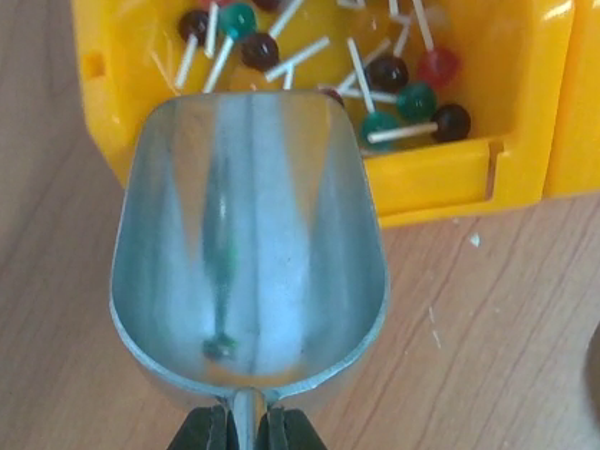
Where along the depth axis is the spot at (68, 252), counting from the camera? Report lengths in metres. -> 0.222 metres.
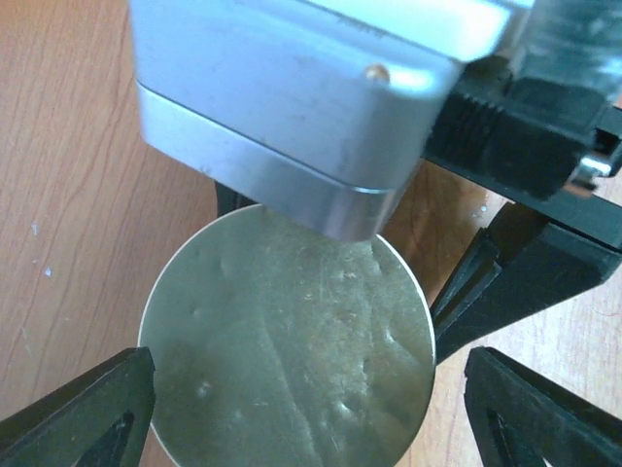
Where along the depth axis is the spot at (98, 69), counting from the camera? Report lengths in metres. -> 0.206 metres.
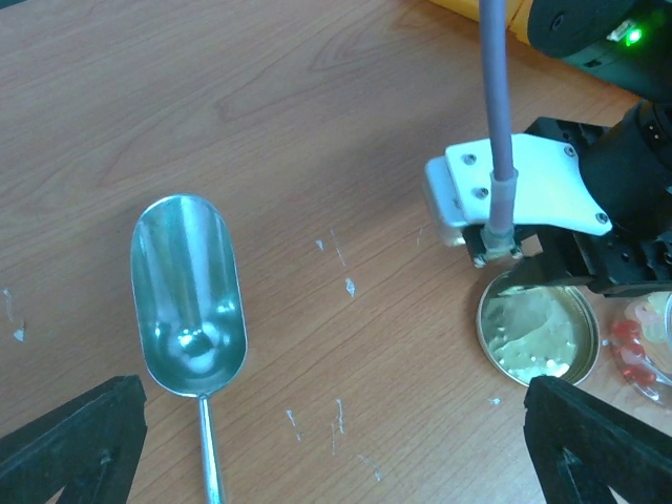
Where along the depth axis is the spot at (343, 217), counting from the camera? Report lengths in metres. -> 0.310 metres.
